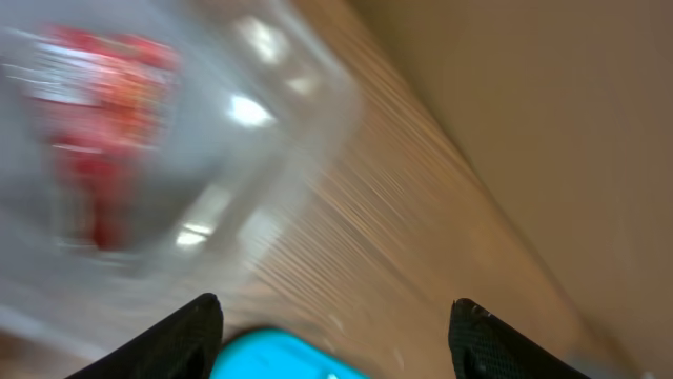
How much distance lies between point x=379, y=359 and point x=85, y=164, point to point?
A: 0.869 m B: 0.517 m C: 0.308 m D: 1.459 m
C
How far away from the viewer does point x=14, y=167 sit?
A: 0.201 m B: 0.105 m
A
How far apart, point to point, are point x=251, y=97 and point x=14, y=167?
A: 0.386 m B: 0.157 m C: 0.604 m D: 0.246 m
B
Taking point x=251, y=97 as the reference, how far behind it is point x=630, y=272 in depth?
A: 0.078 m B: 0.139 m
B
